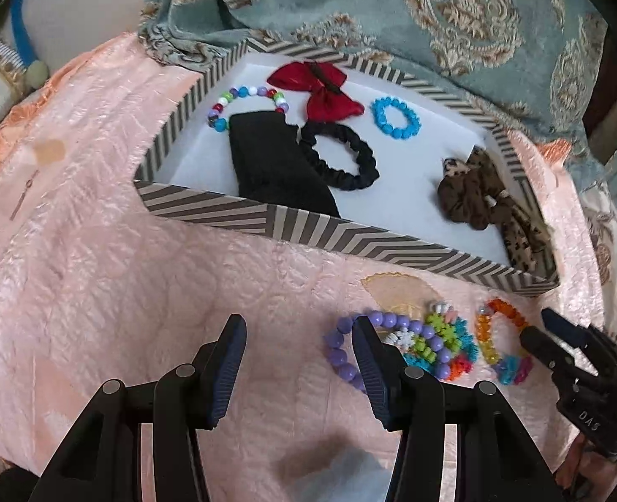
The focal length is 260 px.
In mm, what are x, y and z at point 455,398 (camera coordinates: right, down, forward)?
(48, 47, 65)

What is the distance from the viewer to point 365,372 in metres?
0.094

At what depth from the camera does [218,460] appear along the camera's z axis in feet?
0.300

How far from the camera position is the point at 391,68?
22.9 cm

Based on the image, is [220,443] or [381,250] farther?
[381,250]

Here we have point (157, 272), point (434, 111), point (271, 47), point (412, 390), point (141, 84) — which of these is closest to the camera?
point (412, 390)

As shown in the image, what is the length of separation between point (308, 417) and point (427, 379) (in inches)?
2.75

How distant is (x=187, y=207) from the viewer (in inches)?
5.11

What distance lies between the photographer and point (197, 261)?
13.7 cm

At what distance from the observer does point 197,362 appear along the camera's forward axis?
7.8 centimetres

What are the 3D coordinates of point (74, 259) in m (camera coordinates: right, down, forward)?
(-0.148, 0.004, 0.115)

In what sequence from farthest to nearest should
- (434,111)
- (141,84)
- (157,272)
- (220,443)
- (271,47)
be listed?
(434,111), (271,47), (141,84), (157,272), (220,443)

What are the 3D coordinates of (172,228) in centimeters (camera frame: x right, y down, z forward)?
(-8.2, -1.4, 14.2)

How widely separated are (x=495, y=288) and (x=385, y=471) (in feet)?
0.526

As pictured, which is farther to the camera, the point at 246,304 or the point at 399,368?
the point at 246,304

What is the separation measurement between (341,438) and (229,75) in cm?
29.8

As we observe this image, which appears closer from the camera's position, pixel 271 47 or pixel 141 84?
pixel 141 84

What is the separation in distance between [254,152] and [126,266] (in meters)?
0.099

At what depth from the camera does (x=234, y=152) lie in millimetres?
155

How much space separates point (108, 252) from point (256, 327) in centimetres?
10.3

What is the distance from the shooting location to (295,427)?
108 millimetres

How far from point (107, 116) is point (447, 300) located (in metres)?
0.315

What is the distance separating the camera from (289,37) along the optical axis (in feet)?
0.866
